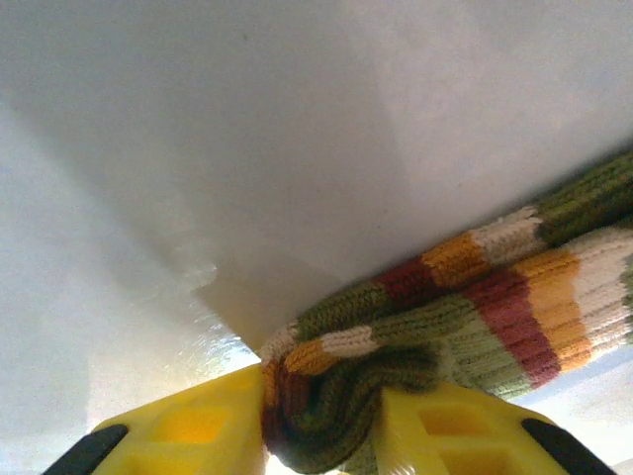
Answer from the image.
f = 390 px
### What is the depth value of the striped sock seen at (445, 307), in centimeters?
Approximately 6.8 centimeters.

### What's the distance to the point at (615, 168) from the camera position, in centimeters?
Somewhere near 6.3 centimeters.

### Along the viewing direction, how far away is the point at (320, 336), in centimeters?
Approximately 7.1 centimeters.

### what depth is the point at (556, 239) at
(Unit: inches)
The camera is 2.6 inches from the point at (556, 239).

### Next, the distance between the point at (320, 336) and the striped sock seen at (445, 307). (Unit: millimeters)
Estimated: 23 millimeters.

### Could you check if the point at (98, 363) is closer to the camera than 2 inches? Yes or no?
no

